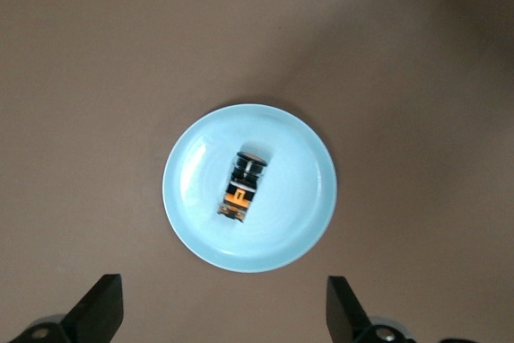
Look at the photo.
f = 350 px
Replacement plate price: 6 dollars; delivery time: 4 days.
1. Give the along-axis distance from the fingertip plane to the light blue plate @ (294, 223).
22.6 cm
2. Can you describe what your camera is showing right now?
A small black and orange object rests on a light blue plate on a brownish surface, with two dark gripper fingers at the bottom edge of the view.
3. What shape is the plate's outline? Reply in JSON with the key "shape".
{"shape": "round"}
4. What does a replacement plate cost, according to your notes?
6 dollars
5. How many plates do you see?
There is one plate.
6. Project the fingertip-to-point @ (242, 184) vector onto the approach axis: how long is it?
18.9 cm
